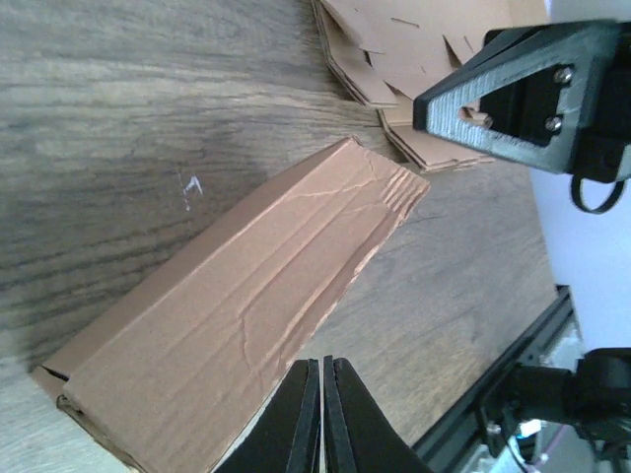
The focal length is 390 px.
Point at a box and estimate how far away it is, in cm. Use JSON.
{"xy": [170, 373], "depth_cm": 11.8}
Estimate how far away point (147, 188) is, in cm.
22.7
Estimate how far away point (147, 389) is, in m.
0.114
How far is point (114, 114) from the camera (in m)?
0.221
